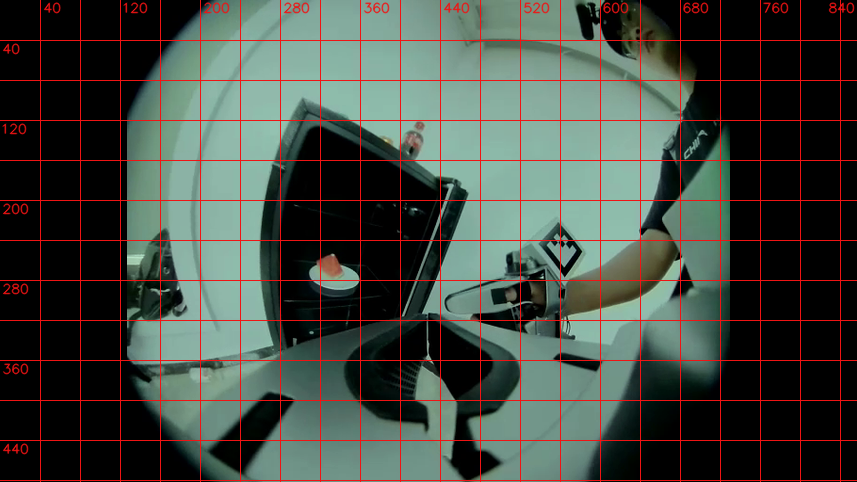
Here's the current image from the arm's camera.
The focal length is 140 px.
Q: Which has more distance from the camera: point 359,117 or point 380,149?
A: Point 359,117.
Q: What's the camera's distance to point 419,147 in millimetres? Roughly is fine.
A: Roughly 382 mm.
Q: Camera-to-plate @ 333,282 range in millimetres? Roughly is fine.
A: Roughly 382 mm.
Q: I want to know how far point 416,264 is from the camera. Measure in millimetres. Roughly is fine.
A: Roughly 420 mm.
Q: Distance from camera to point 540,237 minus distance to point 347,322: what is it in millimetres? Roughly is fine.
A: Roughly -510 mm.
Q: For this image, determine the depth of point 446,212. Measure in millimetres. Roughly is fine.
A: Roughly 380 mm.
